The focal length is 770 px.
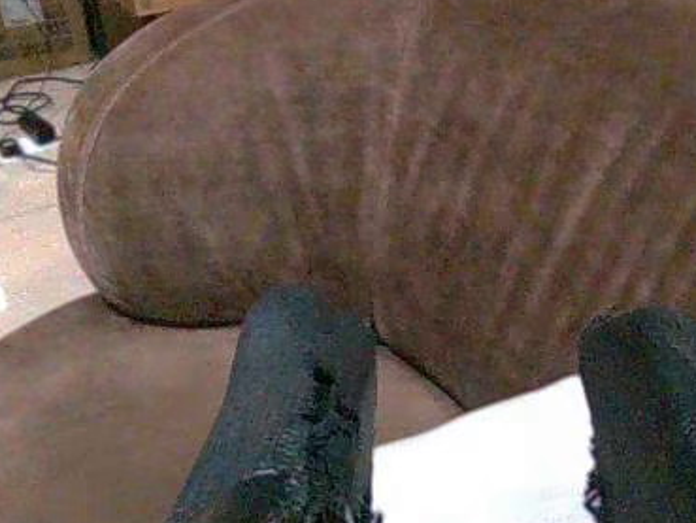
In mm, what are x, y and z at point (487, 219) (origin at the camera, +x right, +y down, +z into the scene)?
(110, -32, 594)

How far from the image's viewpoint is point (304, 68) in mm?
664

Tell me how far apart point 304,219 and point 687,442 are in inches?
25.15

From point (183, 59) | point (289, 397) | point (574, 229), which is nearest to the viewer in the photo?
point (289, 397)

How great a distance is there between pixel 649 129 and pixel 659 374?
47.2 centimetres

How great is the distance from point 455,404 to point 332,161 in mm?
241

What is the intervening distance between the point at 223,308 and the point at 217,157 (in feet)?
0.493

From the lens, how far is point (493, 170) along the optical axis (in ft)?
1.935

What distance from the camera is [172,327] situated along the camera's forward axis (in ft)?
2.472

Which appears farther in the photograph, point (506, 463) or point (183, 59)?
point (183, 59)

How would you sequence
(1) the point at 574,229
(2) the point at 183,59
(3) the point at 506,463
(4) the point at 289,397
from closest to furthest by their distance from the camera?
(4) the point at 289,397
(3) the point at 506,463
(1) the point at 574,229
(2) the point at 183,59

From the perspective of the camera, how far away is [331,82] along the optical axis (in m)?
0.661

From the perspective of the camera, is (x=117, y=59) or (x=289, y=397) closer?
(x=289, y=397)

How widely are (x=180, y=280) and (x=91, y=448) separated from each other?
0.176 metres

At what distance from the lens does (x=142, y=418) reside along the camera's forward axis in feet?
2.105

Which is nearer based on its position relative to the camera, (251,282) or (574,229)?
(574,229)

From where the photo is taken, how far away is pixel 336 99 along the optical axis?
2.170 feet

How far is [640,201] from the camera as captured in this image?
0.501 meters

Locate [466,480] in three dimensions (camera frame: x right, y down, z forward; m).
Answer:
(0.049, 0.089, 0.308)

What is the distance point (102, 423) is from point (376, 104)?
0.342m

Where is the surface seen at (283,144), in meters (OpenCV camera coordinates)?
(-0.054, -0.102, 0.679)

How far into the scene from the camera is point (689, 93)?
0.491m

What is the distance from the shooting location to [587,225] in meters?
0.529
